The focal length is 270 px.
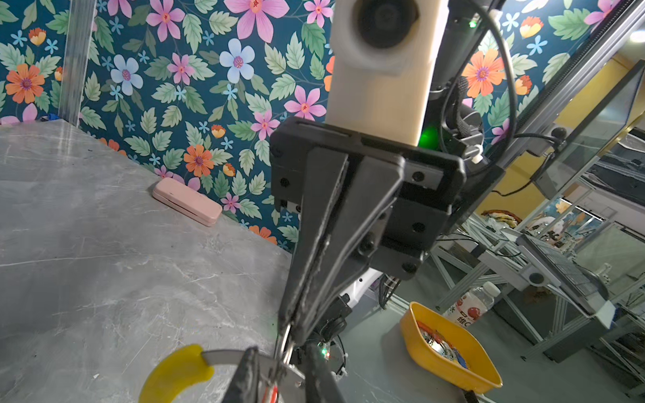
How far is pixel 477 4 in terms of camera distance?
0.175 m

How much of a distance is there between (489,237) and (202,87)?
85.9 centimetres

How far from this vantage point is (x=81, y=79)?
0.626 metres

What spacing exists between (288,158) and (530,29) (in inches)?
27.48

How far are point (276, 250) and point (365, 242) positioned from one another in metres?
0.607

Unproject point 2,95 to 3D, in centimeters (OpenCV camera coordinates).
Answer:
(-69.4, -21.8, 48.6)

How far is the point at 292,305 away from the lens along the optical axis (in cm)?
9.9

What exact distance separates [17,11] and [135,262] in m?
0.534

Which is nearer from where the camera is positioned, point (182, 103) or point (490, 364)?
point (182, 103)

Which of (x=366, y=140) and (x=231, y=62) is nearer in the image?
(x=366, y=140)

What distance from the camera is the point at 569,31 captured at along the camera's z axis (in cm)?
61.7

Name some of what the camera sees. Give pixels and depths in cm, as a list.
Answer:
- pink case [187, 202]: 61.1 cm
- yellow bin [450, 364]: 66.8 cm

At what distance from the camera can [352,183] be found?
0.127m

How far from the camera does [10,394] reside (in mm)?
235

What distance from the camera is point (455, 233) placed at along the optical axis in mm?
747

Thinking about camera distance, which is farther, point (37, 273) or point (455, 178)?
point (37, 273)

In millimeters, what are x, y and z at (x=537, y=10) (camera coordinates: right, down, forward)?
(412, -348, 602)

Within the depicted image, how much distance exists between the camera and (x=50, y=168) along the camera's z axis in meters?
0.481
